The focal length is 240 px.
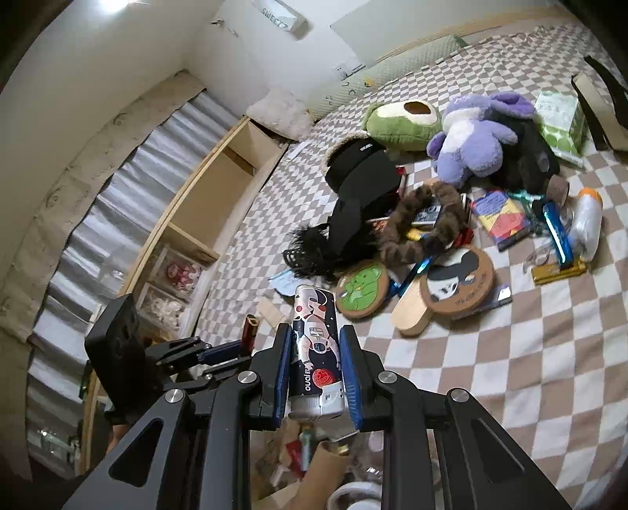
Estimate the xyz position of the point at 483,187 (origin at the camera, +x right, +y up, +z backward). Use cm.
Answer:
(26.8, 13.3, -30.6)

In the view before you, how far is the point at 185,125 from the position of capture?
1.087 metres

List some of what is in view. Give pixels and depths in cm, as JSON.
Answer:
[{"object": "wooden shelf", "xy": [220, 195], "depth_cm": 116.3}, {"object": "astronaut-print tube", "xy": [316, 348], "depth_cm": 10.4}, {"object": "lighter", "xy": [250, 333], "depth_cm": 20.7}]

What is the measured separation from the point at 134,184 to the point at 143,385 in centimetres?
115.7

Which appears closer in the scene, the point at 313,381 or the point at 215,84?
the point at 313,381

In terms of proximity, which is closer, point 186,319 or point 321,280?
point 321,280

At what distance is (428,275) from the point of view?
28.2cm

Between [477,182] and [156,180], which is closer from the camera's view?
[477,182]

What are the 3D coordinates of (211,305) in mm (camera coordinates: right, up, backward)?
(-355, -119, -764)

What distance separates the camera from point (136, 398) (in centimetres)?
15.0

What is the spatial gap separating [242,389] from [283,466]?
300mm

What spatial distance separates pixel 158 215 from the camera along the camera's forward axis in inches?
38.67

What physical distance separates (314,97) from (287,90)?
0.637 feet

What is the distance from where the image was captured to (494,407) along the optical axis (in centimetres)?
15.9

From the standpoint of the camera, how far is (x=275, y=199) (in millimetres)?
890

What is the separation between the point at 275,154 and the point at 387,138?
92.9cm

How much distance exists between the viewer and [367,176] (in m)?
0.441

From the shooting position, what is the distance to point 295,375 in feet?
0.315
